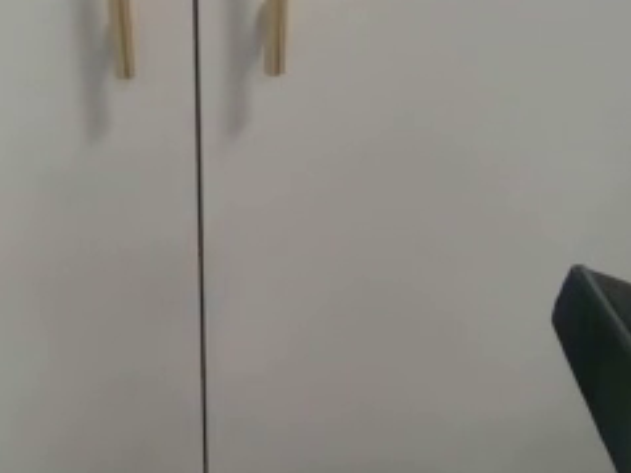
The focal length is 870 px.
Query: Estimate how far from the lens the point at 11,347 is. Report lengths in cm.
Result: 57.4
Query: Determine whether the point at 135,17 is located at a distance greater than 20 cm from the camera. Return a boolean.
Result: true
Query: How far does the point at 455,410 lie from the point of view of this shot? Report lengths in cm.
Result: 67.8
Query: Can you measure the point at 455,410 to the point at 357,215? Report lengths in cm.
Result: 20.1
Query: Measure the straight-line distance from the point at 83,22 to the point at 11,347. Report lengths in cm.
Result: 23.4
